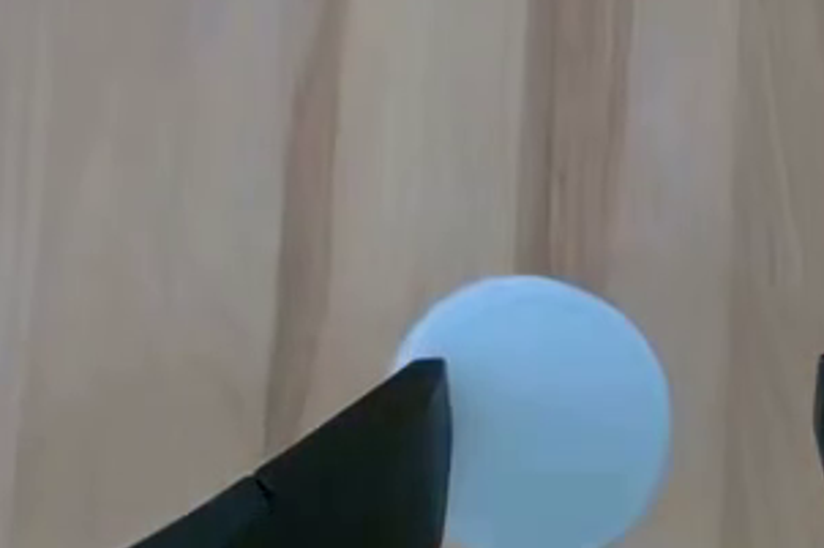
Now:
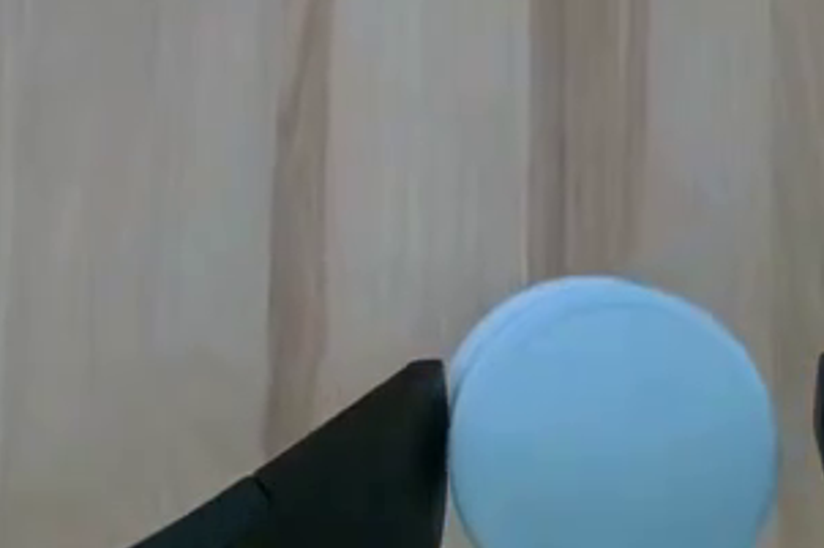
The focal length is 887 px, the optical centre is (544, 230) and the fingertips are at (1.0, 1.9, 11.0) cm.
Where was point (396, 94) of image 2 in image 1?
[403, 86]
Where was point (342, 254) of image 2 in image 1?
[345, 231]
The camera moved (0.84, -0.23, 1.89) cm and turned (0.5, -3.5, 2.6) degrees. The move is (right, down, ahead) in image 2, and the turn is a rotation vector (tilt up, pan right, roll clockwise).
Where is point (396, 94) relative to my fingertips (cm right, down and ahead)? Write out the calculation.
Match in image 1: (403, 86)
Lens distortion: small
Without the rotation = (403, 86) rotated by (-0.5, 3.5, -2.6) degrees = (452, 100)
Disparity in x = 452 - 396 = 56 px
Pixels from centre = 452 - 544 = -92 px
Depth = (focal length * move right - pixels from centre * move ahead) / disparity = (887 * 0.84 - (-92) * 1.89) / 56 = (745.08 - (-173.88)) / 56 = 918.96 / 56 = 16.4 cm
Right of the camera = (x - centre x) * depth / focal length = (396 - 544) * 16.4 / 887 = -2.7 cm
Down from the camera = (y - centre y) * depth / focal length = (94 - 230) * 16.4 / 887 = -2.5 cm
From the fingertips = (right, down, depth) - fingertips = (-2.7, -2.5, 16.4) - (1.0, 1.9, 11.0) = (-3.7, -4.4, 5.4) cm
Between the fingers? no
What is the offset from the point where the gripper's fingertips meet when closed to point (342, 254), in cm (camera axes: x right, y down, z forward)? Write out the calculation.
Match in image 1: (345, 231)
Lens distortion: small
Without the rotation = (345, 231) rotated by (-0.5, 3.5, -2.6) degrees = (402, 246)
Disparity in x = 402 - 342 = 60 px
Pixels from centre = 402 - 544 = -142 px
Depth = (focal length * move right - pixels from centre * move ahead) / disparity = (887 * 0.84 - (-142) * 1.89) / 60 = (745.08 - (-268.38)) / 60 = 1013.46 / 60 = 16.9 cm
Right of the camera = (x - centre x) * depth / focal length = (342 - 544) * 16.9 / 887 = -3.8 cm
Down from the camera = (y - centre y) * depth / focal length = (254 - 230) * 16.9 / 887 = 0.5 cm
From the fingertips = (right, down, depth) - fingertips = (-3.8, 0.5, 16.9) - (1.0, 1.9, 11.0) = (-4.8, -1.4, 5.9) cm
Between the fingers? no
